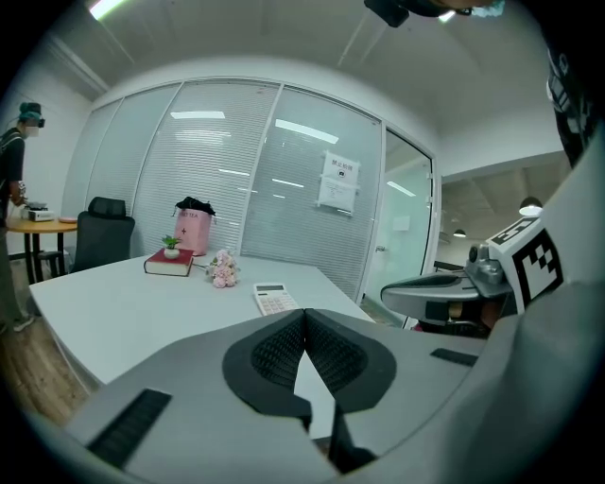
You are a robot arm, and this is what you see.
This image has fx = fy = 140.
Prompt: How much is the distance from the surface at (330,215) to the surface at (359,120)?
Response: 1.102 m.

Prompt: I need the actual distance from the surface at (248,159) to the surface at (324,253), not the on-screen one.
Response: 0.996 m.

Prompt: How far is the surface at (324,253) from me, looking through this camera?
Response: 1.190 m.

